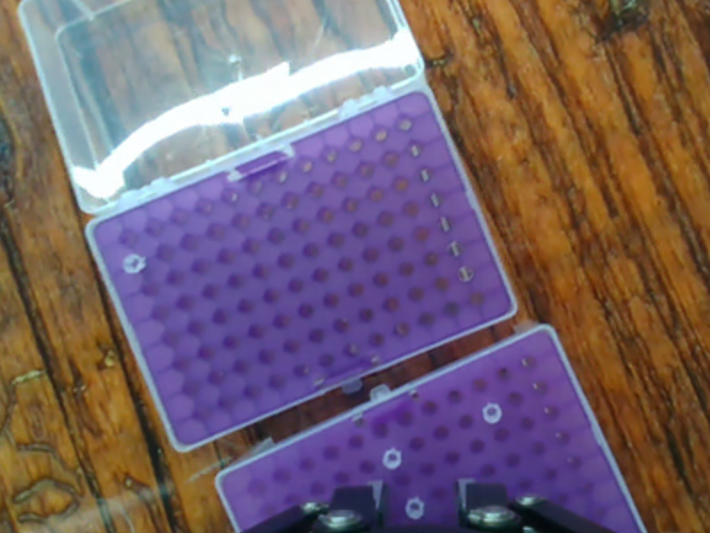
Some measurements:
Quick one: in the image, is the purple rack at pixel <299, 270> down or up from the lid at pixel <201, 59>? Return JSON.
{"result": "down"}
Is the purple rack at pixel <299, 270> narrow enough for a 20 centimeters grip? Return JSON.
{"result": true}
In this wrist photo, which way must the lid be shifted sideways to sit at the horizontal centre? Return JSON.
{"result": "right"}
